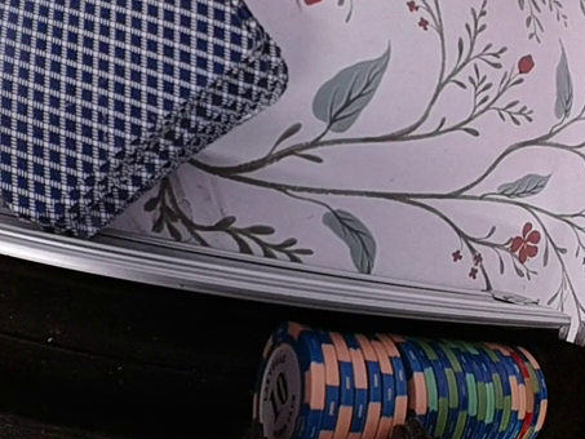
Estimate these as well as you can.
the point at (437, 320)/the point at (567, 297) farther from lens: The point at (567, 297)
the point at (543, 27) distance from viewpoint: 14 centimeters
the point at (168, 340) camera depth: 11 centimeters
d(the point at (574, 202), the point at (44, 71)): 19 centimeters
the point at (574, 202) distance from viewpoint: 16 centimeters
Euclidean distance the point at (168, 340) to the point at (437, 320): 7 centimeters
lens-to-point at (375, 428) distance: 9 centimeters
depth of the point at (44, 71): 8 centimeters
